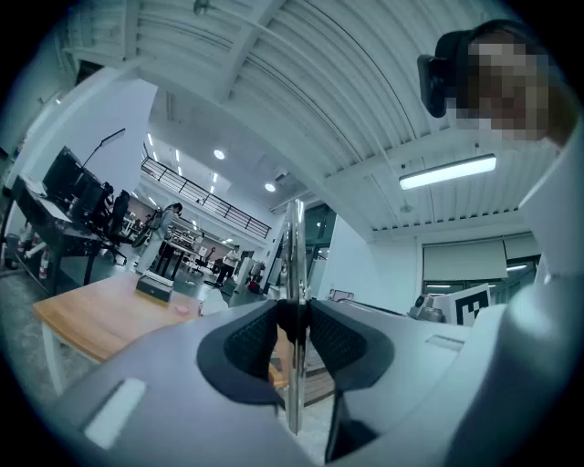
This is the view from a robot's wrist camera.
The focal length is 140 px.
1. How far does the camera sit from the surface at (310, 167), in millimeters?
1828 mm
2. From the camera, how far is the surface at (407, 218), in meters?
2.183 m
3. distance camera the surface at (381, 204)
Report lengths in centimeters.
215.9 cm
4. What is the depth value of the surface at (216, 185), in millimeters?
6577 mm
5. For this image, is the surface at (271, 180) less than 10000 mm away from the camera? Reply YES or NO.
YES
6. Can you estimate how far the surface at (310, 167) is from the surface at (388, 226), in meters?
2.157 m
